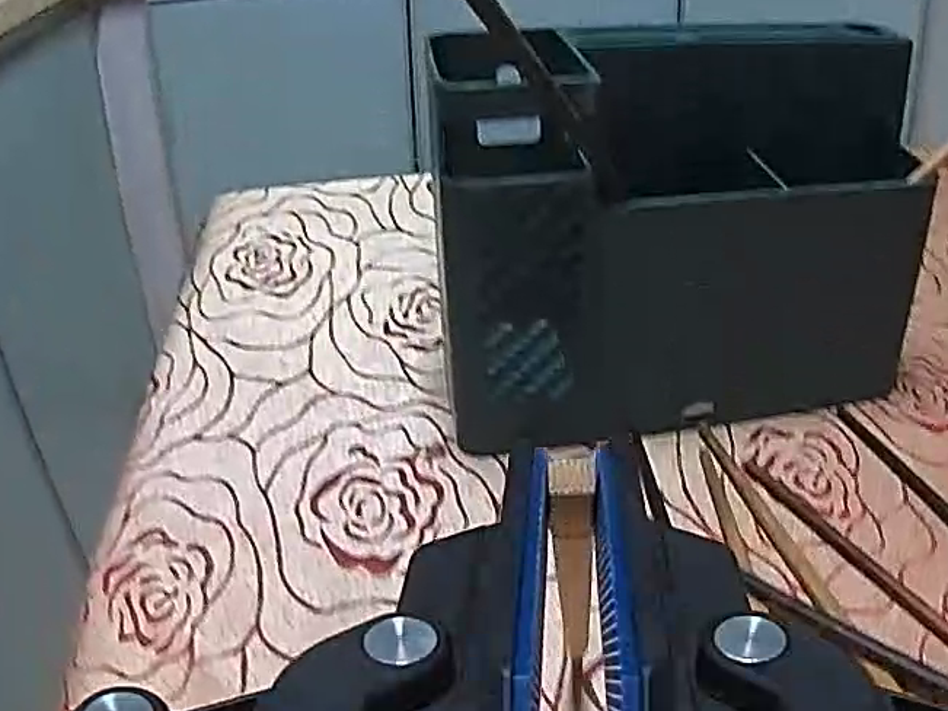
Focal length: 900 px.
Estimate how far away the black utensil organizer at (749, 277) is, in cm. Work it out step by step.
Physical span ≈ 16.9 cm
Edge pixels: (675, 26), (699, 421)
Span in pixels = √((699 - 675)² + (421 - 26)²) = 396 px
Depth = focal length × physical span / span in pixels = 900 × 16.9 / 396 = 38.4 cm
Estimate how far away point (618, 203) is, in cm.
33.3
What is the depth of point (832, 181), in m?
0.40
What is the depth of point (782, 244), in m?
0.35
